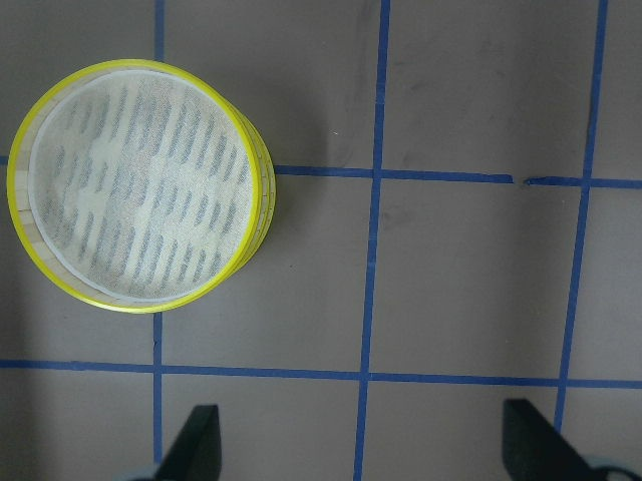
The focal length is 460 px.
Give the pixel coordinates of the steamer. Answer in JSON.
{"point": [140, 304]}
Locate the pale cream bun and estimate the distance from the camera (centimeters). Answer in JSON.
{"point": null, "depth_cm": null}
